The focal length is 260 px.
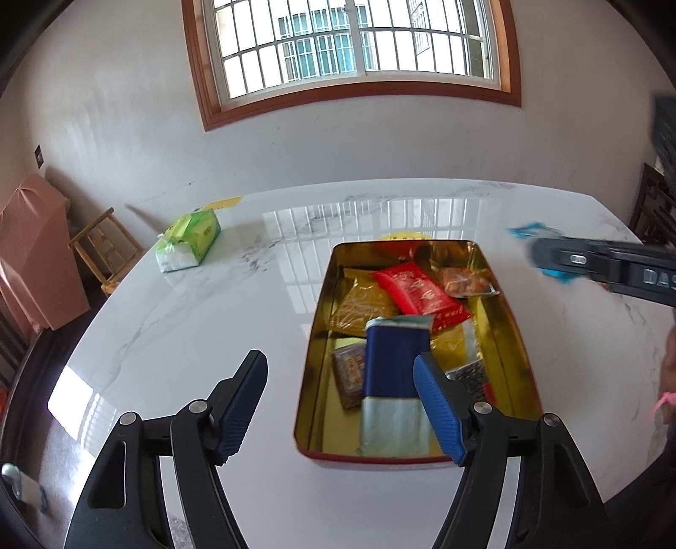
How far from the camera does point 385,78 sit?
858 millimetres

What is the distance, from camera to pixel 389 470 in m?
0.160

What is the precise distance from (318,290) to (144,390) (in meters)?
0.263

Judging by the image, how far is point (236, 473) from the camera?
16.5 cm

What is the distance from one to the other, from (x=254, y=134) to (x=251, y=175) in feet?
0.678

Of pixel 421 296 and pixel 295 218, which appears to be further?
pixel 295 218

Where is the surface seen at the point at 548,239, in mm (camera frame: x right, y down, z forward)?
(122, -27, 113)

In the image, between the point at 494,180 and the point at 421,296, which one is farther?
the point at 494,180

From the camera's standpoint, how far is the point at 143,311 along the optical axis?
1.131 feet

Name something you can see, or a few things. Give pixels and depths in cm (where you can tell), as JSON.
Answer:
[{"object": "wooden chair", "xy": [106, 249]}, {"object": "green tissue pack", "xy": [190, 241], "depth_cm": 40.3}, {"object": "dark blue packet", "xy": [391, 363], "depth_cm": 19.0}, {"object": "open tin", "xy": [510, 323], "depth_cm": 19.1}]

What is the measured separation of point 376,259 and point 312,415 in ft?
0.644

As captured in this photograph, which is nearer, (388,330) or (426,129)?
(388,330)

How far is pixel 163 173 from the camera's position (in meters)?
1.099

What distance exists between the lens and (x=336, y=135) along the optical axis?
1.011m

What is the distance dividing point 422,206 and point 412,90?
2.605ft

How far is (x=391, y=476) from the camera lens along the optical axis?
156 millimetres

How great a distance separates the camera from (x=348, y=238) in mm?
414

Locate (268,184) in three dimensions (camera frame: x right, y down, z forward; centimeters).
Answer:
(-34.2, -49.4, 116.7)
